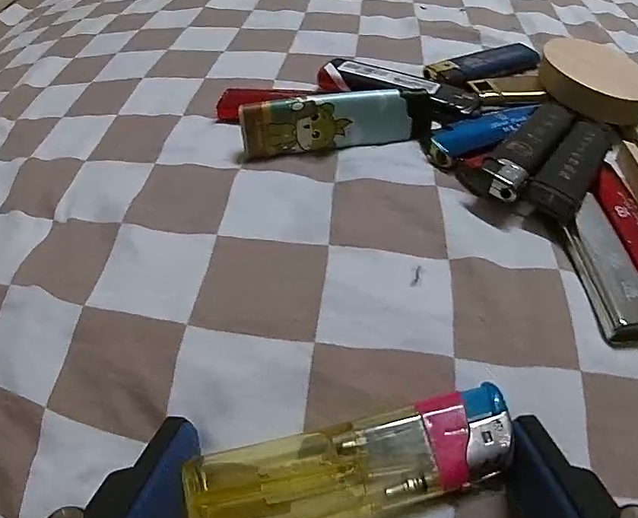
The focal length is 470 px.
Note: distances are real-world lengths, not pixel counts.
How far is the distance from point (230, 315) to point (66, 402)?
5.8 centimetres

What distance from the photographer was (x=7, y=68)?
0.294 m

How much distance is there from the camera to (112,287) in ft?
0.486

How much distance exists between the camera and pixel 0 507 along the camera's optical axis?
9.9 centimetres

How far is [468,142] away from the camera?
0.185m

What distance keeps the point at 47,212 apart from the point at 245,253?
3.81 inches

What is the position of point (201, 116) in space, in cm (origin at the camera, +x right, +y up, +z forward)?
(-5.7, 7.0, 21.6)

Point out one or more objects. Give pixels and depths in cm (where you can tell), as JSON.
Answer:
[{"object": "clear yellow lighter", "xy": [344, 478]}, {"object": "checkered bedspread", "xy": [123, 249], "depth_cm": 16.0}]

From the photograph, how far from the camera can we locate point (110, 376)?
0.414 ft

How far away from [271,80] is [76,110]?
11.3 cm

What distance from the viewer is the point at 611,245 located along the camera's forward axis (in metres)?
0.143

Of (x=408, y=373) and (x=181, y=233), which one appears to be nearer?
(x=408, y=373)

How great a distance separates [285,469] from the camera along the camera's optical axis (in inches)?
3.90

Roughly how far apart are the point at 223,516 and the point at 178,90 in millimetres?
212

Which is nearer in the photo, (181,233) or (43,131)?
(181,233)

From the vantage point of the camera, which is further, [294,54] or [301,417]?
[294,54]

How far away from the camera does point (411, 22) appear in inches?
11.43

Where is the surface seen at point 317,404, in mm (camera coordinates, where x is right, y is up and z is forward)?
(-1, -38, 119)
